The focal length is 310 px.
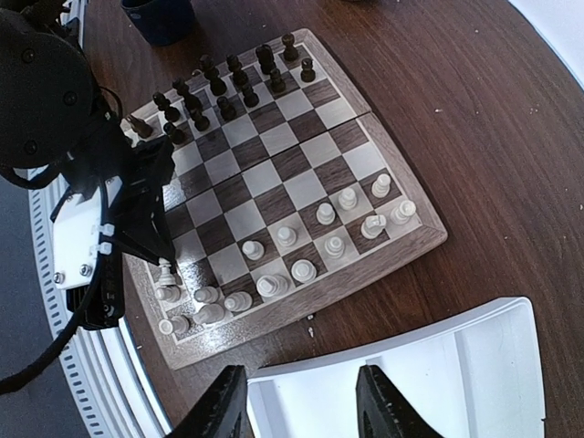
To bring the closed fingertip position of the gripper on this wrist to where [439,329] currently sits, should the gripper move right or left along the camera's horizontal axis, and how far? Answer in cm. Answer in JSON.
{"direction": "right", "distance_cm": 12.1}

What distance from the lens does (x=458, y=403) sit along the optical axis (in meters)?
0.238

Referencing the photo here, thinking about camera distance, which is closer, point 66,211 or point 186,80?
point 66,211

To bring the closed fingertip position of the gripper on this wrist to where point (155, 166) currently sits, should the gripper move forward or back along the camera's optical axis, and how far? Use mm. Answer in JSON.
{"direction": "forward", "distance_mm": 101}

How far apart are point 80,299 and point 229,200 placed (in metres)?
0.164

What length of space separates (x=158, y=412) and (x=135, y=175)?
25.2 cm

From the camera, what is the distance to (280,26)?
1.188ft

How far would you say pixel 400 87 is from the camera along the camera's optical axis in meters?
0.325

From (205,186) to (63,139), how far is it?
7.34 inches

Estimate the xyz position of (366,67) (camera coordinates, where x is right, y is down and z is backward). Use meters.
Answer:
(0.083, -0.177, -0.334)

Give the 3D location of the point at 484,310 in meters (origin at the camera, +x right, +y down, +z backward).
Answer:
(0.170, 0.085, -0.236)

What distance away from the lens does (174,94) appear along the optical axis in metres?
0.321

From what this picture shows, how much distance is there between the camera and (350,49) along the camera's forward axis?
0.343m

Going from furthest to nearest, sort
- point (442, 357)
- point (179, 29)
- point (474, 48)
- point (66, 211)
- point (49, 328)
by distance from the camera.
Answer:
point (179, 29), point (474, 48), point (49, 328), point (442, 357), point (66, 211)

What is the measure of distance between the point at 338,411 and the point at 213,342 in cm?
13.3

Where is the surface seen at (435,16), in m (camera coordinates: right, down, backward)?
(0.199, -0.287, -0.350)

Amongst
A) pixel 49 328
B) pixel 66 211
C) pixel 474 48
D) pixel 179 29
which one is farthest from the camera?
pixel 179 29

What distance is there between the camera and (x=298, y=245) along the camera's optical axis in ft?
0.880

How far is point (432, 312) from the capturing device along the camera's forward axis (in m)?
0.267

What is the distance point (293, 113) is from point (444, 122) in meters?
0.170

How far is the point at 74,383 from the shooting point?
273 millimetres

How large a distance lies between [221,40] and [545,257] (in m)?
0.482

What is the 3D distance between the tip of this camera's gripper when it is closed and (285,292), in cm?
16.8

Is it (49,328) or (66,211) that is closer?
(66,211)

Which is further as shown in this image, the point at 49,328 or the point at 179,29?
the point at 179,29

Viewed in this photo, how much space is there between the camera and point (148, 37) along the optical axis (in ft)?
1.157

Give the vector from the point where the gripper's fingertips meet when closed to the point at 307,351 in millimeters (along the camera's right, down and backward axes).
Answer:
(8, 71, -177)
